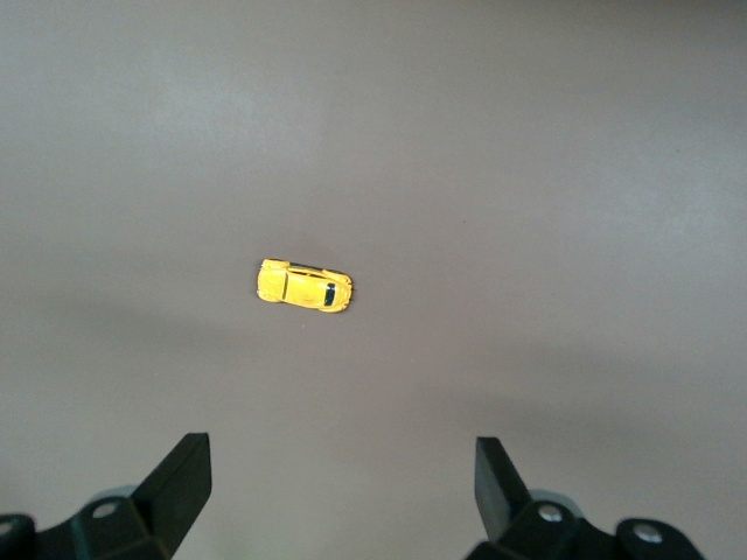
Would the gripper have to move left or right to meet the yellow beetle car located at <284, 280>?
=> Left
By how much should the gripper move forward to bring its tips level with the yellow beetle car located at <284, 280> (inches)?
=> About 13.2 inches
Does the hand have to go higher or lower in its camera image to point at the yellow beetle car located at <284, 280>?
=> Up
